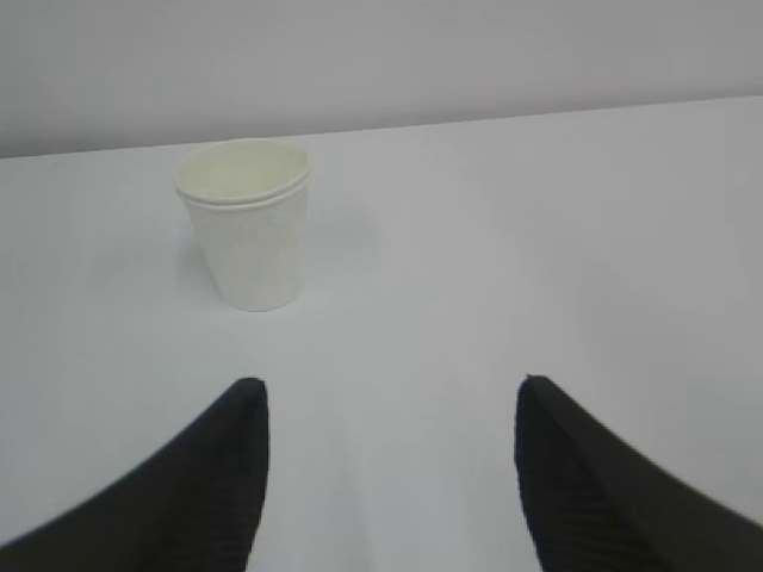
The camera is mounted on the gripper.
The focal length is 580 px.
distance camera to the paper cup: 31.0 centimeters.
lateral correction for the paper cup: Left.
